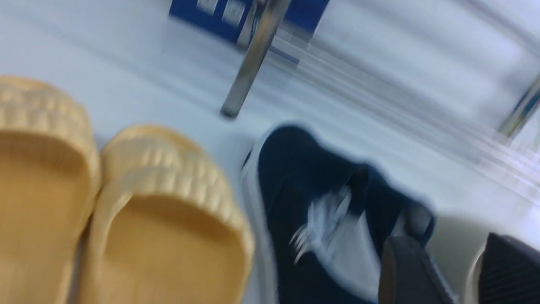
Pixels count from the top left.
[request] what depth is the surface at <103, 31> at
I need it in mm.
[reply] The surface at <103, 31> sits about 513 mm away.
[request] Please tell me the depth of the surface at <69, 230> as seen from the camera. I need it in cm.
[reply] It's 24.6 cm away.
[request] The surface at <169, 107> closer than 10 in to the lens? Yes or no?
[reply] no
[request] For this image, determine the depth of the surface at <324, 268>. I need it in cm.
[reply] About 26.5 cm.
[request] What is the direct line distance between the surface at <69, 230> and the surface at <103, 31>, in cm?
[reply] 33.4 cm or so.
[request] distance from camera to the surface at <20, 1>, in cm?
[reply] It's about 47.8 cm away.
